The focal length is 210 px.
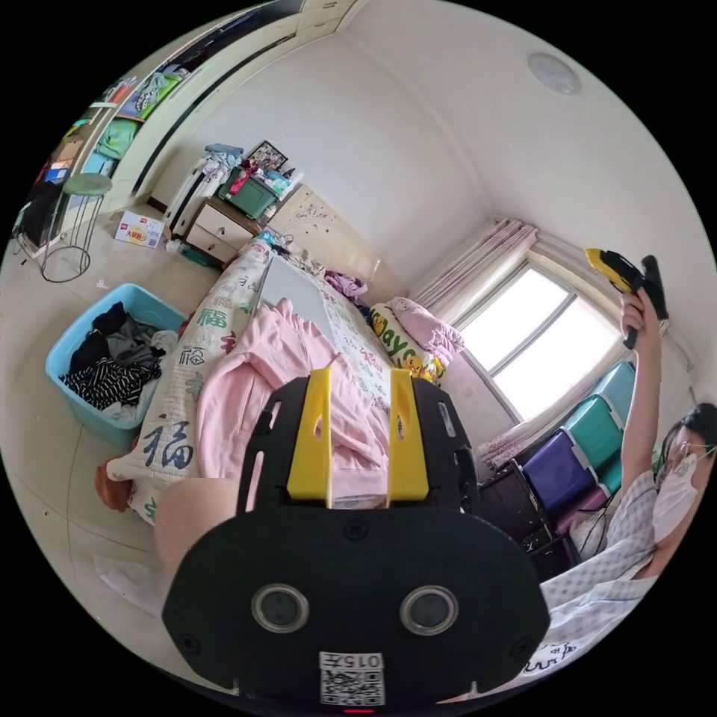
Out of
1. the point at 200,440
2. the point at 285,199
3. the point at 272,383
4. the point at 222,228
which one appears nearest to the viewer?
the point at 200,440

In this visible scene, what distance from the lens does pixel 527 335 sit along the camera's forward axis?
1.80 metres

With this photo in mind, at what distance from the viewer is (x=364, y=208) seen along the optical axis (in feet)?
6.46

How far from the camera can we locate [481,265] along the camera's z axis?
6.925 ft

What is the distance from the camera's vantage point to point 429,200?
6.732 feet

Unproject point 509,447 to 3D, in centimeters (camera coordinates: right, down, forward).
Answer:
(113.2, 63.1, 130.0)

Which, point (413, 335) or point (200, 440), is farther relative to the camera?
point (413, 335)

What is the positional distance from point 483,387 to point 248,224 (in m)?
2.57

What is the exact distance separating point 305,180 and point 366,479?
2512 millimetres

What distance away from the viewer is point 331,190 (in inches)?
68.80

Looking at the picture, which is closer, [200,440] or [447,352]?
[200,440]

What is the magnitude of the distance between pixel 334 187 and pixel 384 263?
3.646 ft

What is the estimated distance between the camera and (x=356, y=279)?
2.33 m

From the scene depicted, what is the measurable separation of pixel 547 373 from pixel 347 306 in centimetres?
209.0

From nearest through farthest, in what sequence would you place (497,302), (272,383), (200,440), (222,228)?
(200,440) → (272,383) → (222,228) → (497,302)

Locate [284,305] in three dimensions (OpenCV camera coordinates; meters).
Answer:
(-0.325, -0.248, 0.821)

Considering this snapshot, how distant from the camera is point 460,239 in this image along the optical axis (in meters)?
2.53

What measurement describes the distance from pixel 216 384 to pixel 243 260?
3.101ft

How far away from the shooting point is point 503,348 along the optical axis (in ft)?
6.43

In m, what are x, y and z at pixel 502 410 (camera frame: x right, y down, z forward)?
(1.255, 0.409, 1.607)

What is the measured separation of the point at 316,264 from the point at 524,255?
2.51 meters

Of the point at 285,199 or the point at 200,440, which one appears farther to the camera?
the point at 285,199

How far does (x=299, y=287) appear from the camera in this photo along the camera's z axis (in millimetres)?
1304
